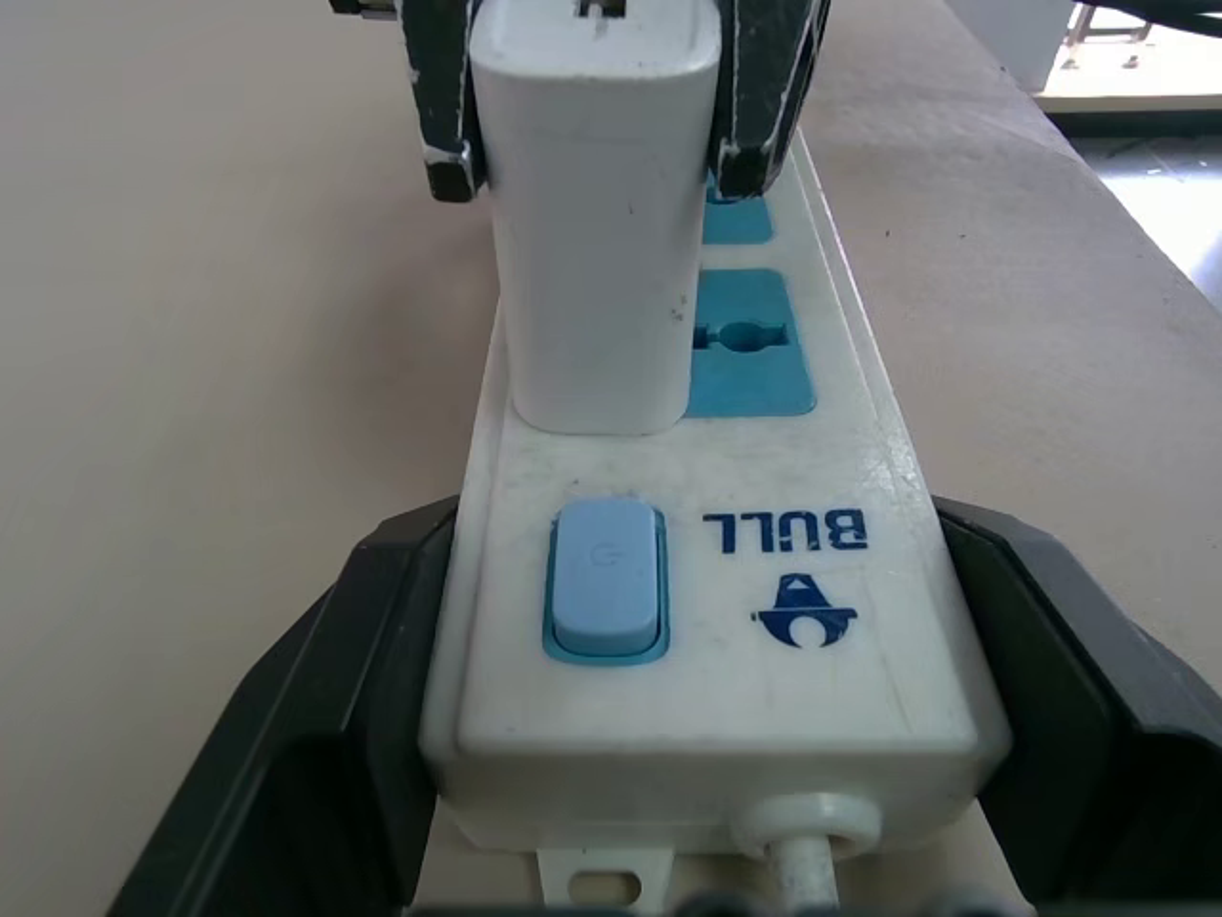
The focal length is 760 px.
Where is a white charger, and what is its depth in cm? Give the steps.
Pixel: (596, 209)
Endpoints: (493, 217), (701, 217)
Size in pixels = 701 - 493 = 208 px
True size ≈ 2.1 cm
Depth = focal length · true size / size in pixels = 760 · 2.1 / 208 = 7.7 cm
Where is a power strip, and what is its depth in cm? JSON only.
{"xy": [711, 633], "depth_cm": 7.9}
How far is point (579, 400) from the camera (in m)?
0.095
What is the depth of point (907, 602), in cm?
8.1
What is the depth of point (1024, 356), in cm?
15.7
